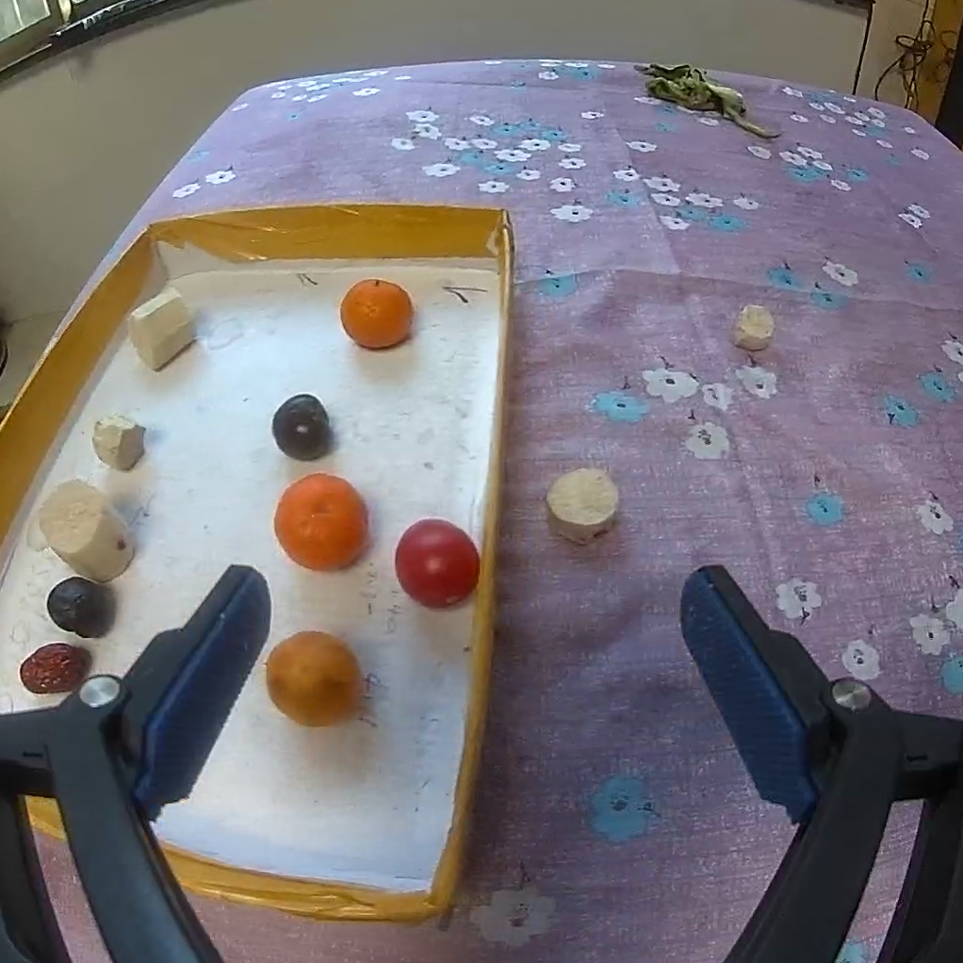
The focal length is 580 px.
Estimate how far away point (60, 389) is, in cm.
24.8
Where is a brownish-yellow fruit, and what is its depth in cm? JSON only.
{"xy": [313, 678], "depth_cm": 16.0}
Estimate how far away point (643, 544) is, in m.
0.217
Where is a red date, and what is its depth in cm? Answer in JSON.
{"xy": [54, 669], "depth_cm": 16.5}
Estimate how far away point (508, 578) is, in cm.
21.1
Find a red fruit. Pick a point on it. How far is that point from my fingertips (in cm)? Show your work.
Where the fingertips would meet: pixel (471, 563), depth ≈ 13.1 cm
Red fruit: pixel (437, 563), depth ≈ 18.8 cm
Ahead = object depth − fingertip depth = 18.8 − 13.1 = 5.7 cm
Right of the fingertips ≈ -1.1 cm
Down from the fingertips ≈ 1.5 cm
Straight-line distance = √(ahead² + right² + down²) = √(5.7² + (-1.1)² + 1.5²) = 6.0 cm
